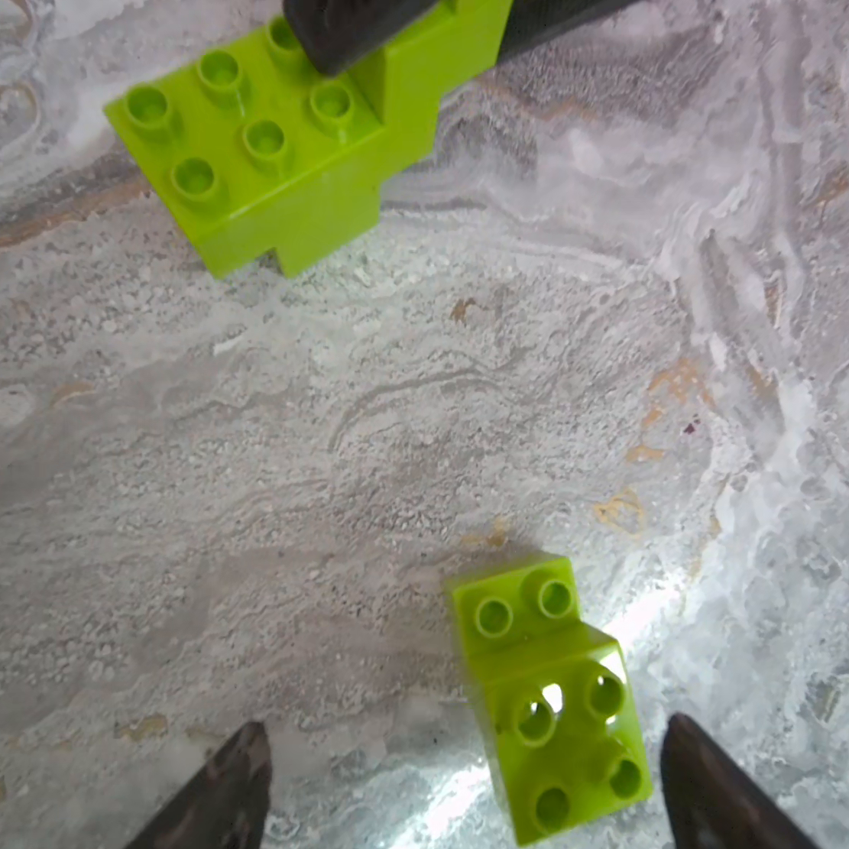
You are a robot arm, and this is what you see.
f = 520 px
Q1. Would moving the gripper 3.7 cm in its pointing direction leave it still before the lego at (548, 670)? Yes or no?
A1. no

